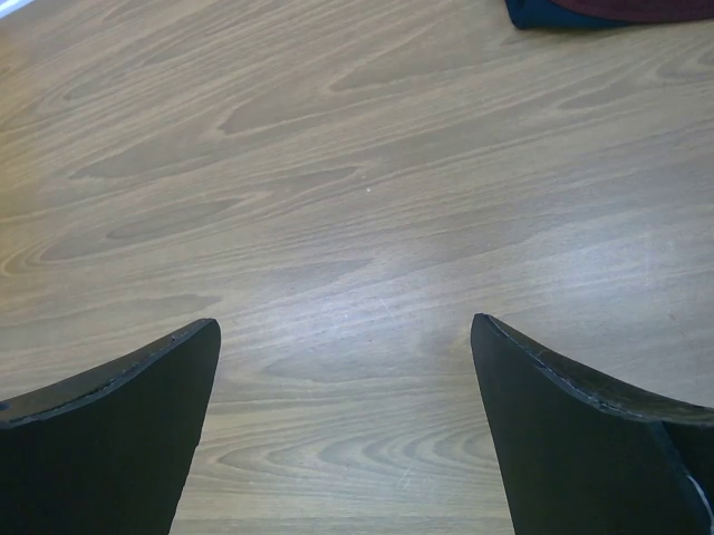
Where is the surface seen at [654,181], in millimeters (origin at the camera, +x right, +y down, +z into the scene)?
(179, -54, 265)

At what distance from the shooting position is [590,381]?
8.8 cm

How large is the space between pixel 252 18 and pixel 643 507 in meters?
0.437

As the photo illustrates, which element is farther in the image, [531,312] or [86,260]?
[86,260]

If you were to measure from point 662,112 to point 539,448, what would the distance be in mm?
265

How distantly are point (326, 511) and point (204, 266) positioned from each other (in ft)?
0.709

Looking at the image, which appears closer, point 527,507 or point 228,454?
point 527,507

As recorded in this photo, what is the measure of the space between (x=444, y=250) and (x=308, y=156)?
0.134 metres

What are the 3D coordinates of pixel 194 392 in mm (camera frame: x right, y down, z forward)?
(-47, 35, 127)

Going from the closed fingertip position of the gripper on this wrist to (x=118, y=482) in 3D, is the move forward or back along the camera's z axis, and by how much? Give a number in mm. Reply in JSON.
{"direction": "back", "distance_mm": 61}

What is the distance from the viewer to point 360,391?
316mm

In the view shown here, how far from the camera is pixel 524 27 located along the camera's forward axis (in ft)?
0.985

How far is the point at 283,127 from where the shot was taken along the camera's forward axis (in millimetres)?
364

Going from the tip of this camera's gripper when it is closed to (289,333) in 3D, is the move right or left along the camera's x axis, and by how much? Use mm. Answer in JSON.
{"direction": "left", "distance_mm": 49}

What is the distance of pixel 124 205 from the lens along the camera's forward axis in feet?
1.372

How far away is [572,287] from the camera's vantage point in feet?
0.901

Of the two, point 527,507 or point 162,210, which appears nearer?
point 527,507

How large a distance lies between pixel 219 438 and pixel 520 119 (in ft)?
1.084

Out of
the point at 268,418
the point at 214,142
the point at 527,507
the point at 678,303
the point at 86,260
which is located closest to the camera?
the point at 527,507

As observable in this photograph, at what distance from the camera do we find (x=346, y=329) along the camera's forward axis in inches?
12.80

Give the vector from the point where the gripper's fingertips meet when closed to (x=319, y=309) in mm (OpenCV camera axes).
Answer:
(-25, 10, 185)

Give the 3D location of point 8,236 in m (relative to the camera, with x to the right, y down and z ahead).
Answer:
(-0.382, -0.037, 0.475)

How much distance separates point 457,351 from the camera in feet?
0.968

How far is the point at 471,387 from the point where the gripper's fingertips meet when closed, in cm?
17.1

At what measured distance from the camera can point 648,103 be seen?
0.271 meters

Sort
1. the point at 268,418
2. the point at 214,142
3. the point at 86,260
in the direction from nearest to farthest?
1. the point at 268,418
2. the point at 214,142
3. the point at 86,260

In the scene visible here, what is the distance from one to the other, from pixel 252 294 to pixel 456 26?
0.256 metres
